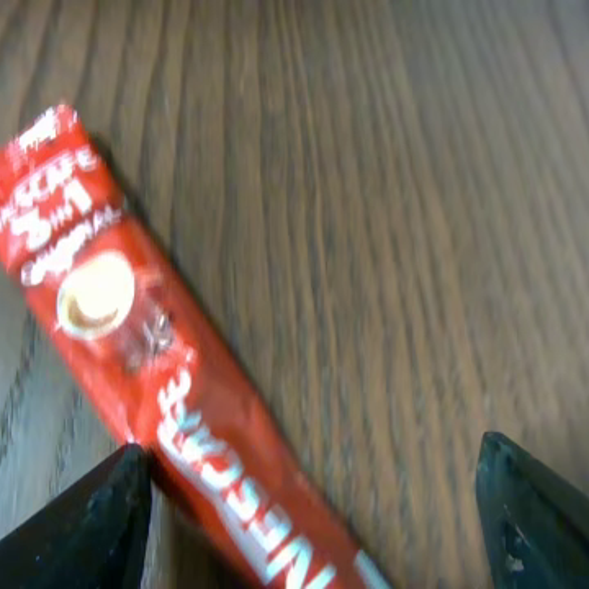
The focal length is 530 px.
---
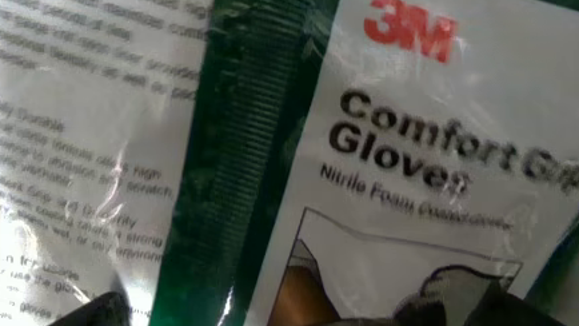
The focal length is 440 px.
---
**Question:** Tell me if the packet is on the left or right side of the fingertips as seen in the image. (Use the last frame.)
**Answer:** Left

